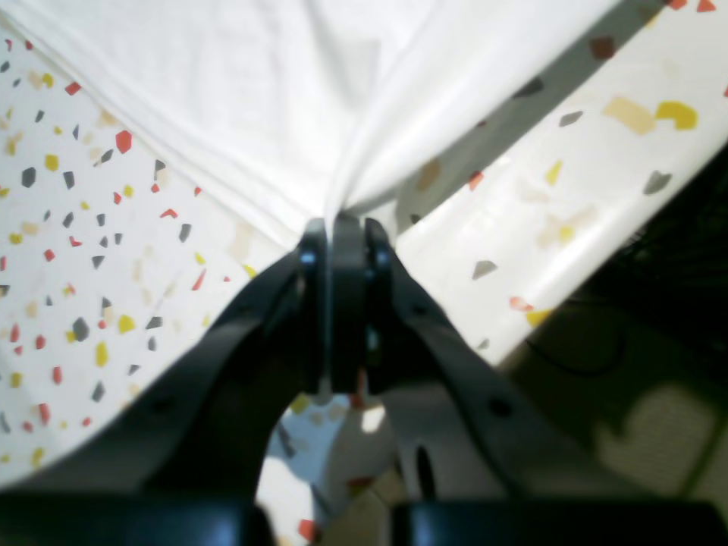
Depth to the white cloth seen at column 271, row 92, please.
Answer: 190 mm.
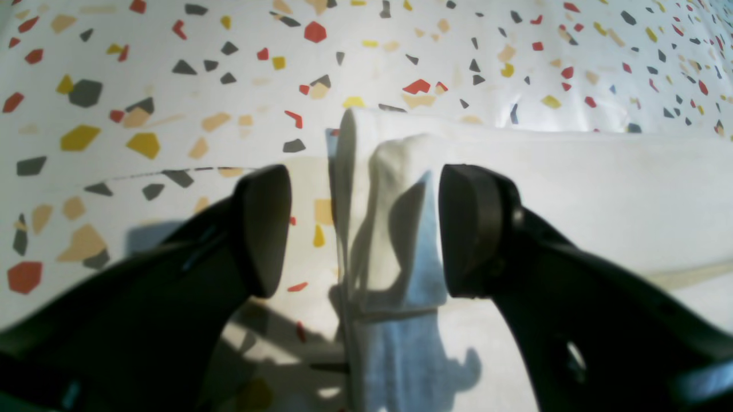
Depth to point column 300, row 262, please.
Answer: 136 mm.
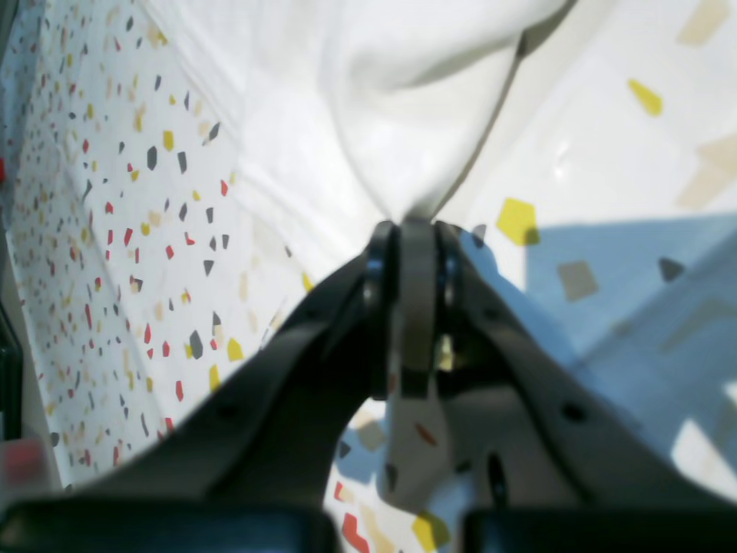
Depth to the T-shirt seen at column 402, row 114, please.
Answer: 117 mm.
